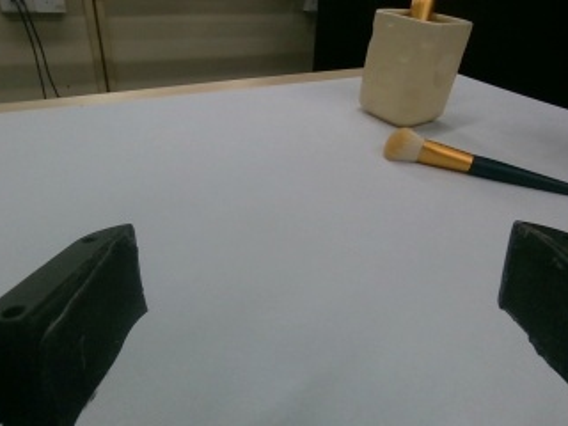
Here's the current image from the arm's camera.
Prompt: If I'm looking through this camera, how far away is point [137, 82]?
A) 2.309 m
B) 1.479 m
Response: B) 1.479 m

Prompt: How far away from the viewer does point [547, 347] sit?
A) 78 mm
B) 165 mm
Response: A) 78 mm

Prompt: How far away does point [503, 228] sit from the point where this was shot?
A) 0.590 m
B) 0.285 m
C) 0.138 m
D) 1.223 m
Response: B) 0.285 m

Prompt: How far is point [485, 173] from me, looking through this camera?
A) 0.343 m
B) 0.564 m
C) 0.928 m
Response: A) 0.343 m

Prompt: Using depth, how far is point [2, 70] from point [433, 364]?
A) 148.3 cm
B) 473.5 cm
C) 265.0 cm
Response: A) 148.3 cm

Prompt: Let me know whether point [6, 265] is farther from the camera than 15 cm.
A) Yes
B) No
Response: A) Yes

